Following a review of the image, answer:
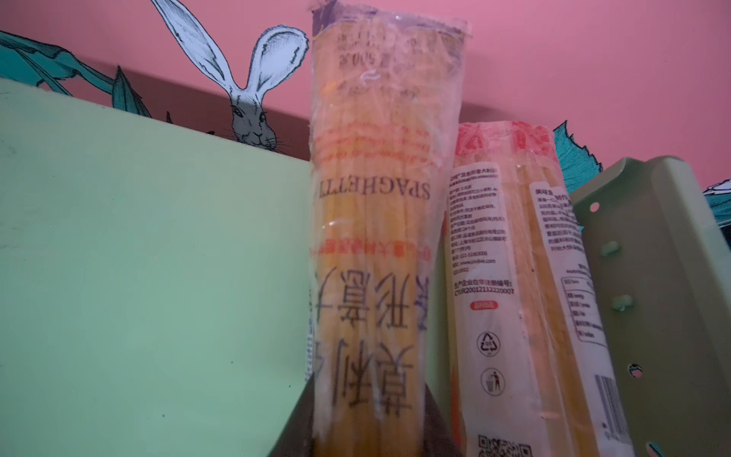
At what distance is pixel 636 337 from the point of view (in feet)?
0.407

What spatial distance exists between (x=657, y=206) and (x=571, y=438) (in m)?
0.110

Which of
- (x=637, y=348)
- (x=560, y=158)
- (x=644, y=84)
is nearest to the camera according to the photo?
(x=637, y=348)

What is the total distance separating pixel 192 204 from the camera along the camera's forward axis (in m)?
0.165

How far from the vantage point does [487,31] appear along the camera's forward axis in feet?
0.754

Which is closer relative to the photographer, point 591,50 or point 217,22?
point 591,50

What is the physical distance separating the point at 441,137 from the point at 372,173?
3.2 centimetres

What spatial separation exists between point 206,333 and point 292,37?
270mm

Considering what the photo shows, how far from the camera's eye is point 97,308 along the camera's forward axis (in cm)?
13.4

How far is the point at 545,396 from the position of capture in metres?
0.105

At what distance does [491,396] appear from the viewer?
11.2 cm

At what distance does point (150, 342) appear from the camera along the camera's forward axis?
0.431 ft

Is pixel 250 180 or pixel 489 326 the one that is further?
pixel 250 180

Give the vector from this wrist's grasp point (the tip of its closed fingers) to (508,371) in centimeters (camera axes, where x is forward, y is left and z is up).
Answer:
(1.9, -6.6, -0.6)

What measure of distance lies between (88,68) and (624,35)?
1.929 feet

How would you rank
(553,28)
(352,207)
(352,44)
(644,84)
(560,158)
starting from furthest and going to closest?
(560,158)
(644,84)
(553,28)
(352,44)
(352,207)

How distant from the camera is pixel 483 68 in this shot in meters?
0.255

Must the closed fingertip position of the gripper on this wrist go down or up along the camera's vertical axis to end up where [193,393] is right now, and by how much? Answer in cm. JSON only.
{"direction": "down", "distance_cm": 2.2}

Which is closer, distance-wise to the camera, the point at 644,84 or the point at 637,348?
the point at 637,348

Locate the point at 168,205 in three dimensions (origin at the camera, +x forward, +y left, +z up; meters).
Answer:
(0.161, 0.123, 0.018)

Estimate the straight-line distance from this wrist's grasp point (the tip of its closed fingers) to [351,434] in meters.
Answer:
0.038

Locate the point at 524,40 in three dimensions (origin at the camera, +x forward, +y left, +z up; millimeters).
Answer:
(230, -146, 164)

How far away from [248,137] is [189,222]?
27.2 centimetres

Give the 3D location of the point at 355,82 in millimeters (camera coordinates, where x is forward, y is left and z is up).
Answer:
(94, 2, 53)

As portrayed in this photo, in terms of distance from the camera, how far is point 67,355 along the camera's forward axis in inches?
4.89

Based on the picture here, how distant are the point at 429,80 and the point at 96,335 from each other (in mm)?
192

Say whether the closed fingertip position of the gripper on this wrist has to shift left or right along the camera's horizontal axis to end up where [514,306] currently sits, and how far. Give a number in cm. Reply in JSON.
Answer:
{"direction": "right", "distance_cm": 7.7}
